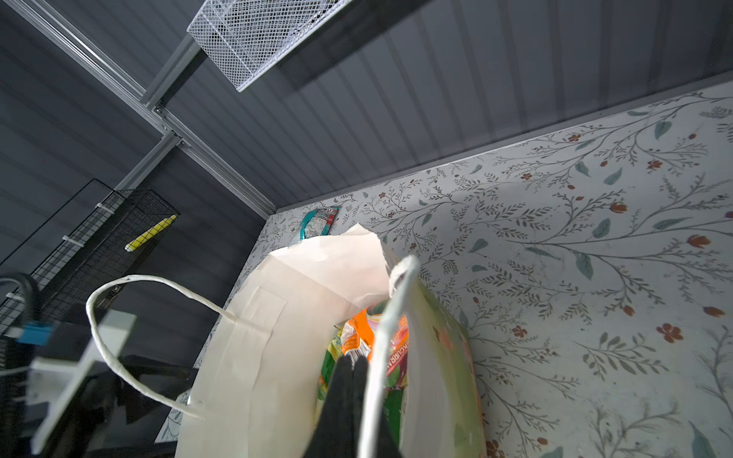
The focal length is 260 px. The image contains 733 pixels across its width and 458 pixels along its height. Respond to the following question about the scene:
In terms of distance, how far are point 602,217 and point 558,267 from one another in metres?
0.087

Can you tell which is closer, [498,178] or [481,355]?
[481,355]

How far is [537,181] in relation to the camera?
0.422 metres

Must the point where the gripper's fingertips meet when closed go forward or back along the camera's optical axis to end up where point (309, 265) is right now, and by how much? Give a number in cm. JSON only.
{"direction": "forward", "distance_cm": 17.0}

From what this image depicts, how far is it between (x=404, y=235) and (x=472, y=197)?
0.473 ft

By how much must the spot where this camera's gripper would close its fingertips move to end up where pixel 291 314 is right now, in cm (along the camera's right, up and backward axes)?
(-6.7, -4.4, -18.7)

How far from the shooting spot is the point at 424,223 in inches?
20.10

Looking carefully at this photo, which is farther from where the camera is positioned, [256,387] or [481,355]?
[481,355]

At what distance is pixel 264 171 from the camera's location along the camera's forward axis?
2.763ft

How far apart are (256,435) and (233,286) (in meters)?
0.695

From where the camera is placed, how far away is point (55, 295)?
1.765 ft

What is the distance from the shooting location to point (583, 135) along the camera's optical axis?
1.377 feet

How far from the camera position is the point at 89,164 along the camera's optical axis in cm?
61.8

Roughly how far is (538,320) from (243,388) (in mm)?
345

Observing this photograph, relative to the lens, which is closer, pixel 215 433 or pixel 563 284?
pixel 215 433

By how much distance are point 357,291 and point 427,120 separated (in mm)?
408

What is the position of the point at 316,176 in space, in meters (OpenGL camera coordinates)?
(-0.114, 0.134, -0.793)

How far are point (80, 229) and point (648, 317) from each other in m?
0.977

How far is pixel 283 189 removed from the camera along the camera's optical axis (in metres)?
0.891

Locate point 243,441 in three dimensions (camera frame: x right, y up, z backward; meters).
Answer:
(-0.096, -0.180, -0.226)

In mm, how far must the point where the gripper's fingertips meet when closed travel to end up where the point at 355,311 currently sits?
228

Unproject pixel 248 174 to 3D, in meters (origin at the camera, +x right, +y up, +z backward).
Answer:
(-0.355, 0.155, -0.875)

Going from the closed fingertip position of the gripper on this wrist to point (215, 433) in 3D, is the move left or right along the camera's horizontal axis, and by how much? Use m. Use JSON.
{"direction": "left", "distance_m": 0.115}

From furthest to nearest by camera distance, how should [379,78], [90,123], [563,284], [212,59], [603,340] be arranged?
[90,123] > [379,78] > [212,59] > [563,284] > [603,340]

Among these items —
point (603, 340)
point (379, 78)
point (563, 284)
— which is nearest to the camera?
point (603, 340)

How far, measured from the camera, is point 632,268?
0.972ft

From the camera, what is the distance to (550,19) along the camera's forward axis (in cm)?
37.7
